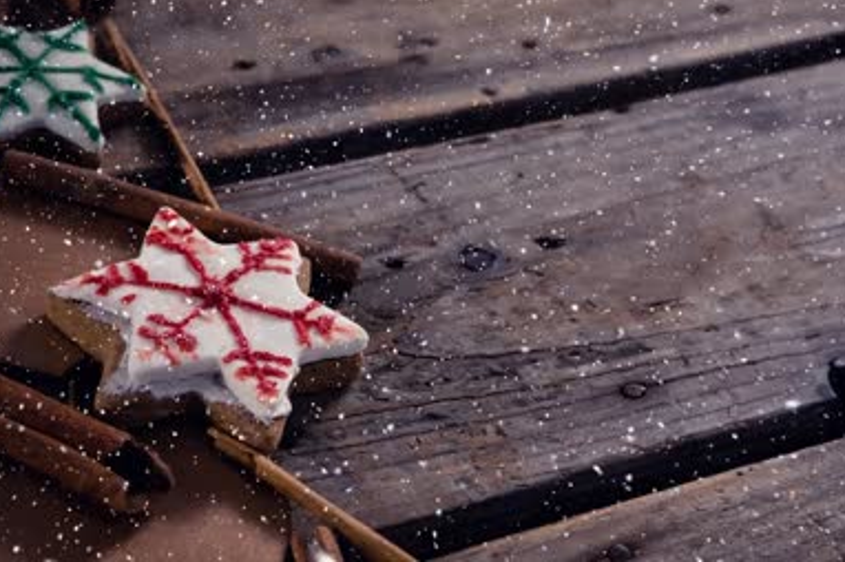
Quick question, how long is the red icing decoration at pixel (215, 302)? approximately 49 mm
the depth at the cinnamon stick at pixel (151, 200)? approximately 470 mm
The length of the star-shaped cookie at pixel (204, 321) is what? approximately 62 mm
